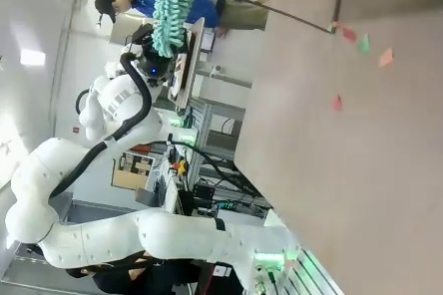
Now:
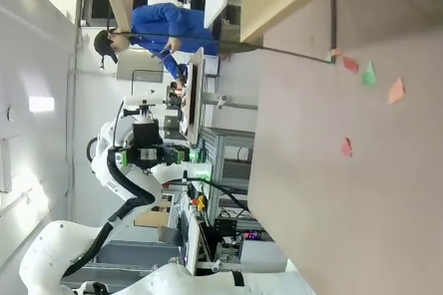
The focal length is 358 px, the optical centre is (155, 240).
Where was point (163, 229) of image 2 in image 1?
[140, 191]
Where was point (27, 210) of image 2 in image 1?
[5, 161]
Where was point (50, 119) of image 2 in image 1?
[39, 73]
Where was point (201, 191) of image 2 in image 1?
[183, 156]
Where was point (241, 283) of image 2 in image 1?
[223, 228]
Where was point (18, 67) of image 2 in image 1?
[15, 18]
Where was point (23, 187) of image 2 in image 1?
[4, 137]
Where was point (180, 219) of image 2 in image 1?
[158, 184]
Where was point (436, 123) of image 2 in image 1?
[418, 82]
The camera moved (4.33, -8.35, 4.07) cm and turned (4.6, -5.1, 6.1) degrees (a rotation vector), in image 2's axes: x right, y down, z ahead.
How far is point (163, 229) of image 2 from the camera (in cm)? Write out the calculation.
Match in image 1: (140, 191)
Lens distortion: small
With the camera's turn undone = (140, 191) rotated by (-4.6, 5.1, -6.1) degrees = (168, 220)
Shift in y = 220 - 229 = -9 px, too small to triangulate
Estimated depth ≈ 312.8 cm
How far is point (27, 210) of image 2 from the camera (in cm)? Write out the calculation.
Match in image 1: (5, 161)
Lens distortion: too large to triangulate
Estimated depth ≈ 402.0 cm
